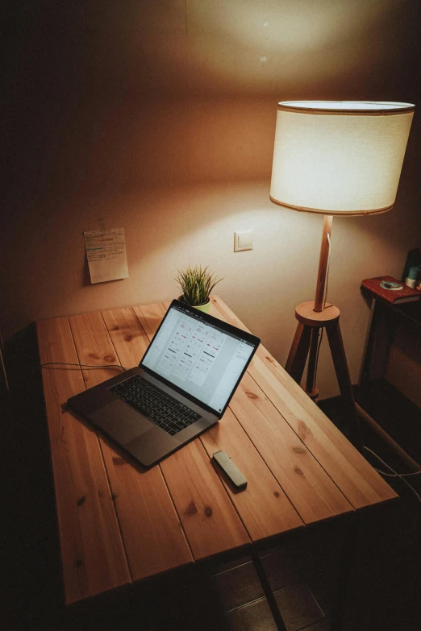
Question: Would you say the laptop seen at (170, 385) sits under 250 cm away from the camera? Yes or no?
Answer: Yes

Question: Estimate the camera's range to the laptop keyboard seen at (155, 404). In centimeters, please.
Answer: Roughly 135.2 cm from the viewpoint.

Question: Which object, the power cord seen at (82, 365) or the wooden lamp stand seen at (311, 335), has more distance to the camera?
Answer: That would be the wooden lamp stand.

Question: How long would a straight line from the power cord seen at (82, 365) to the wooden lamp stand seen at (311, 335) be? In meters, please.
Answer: Close to 0.772 m.

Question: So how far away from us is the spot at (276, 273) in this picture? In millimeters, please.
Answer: Looks like 1986 mm.

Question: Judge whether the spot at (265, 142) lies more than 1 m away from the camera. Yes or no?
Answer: Yes

